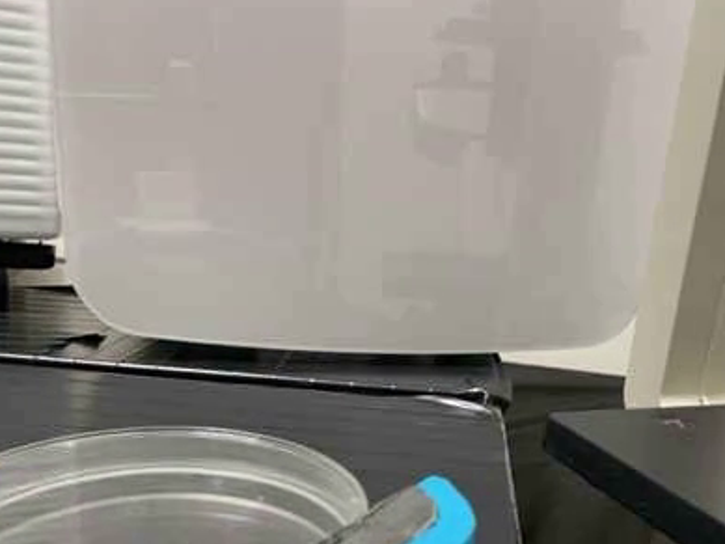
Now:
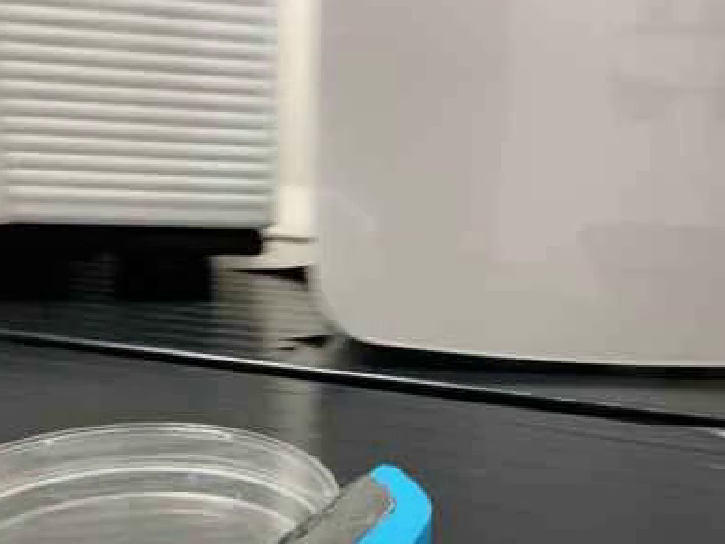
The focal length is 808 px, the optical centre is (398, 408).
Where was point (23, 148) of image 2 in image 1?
out of view
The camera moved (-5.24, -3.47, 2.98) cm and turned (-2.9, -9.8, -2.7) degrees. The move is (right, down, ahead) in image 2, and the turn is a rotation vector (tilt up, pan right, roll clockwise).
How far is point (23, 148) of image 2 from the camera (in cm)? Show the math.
Same point in image 1: out of view, so can't triangulate
Depth by eye ~ 36.8 cm
